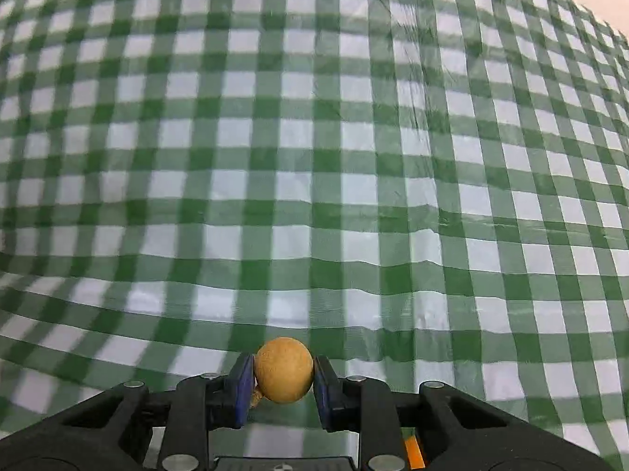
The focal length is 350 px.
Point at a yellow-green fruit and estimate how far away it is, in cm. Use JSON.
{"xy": [284, 368], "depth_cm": 12.7}
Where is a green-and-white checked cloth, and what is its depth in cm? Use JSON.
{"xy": [406, 172], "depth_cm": 30.9}
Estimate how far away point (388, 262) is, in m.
0.287
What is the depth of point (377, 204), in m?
0.305
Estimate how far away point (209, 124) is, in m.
0.325
